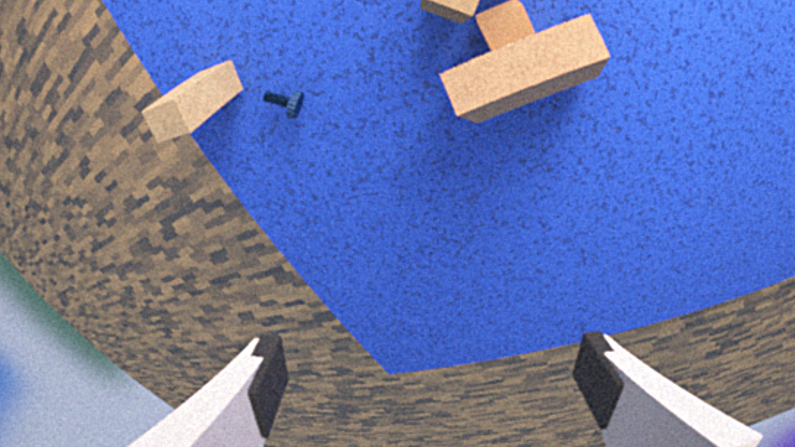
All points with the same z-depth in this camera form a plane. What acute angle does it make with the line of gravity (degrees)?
50
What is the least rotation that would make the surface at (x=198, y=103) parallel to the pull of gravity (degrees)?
0
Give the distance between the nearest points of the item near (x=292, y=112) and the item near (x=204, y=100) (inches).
1.7
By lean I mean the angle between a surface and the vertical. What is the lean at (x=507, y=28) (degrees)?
90
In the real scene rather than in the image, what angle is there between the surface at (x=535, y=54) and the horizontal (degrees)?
31
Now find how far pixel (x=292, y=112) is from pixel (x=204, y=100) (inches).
4.6
